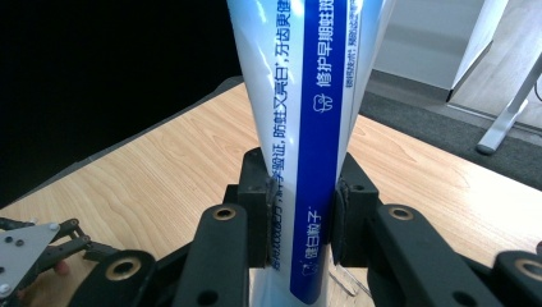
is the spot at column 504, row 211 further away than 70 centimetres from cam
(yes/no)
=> no
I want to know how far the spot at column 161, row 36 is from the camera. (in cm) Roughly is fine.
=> Roughly 73 centimetres.
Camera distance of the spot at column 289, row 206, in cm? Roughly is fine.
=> 8 centimetres from the camera.
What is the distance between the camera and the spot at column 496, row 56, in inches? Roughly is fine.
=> Close to 68 inches.
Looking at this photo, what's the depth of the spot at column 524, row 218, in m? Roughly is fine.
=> It's roughly 0.31 metres from the lens.
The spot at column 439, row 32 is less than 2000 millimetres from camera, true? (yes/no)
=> yes
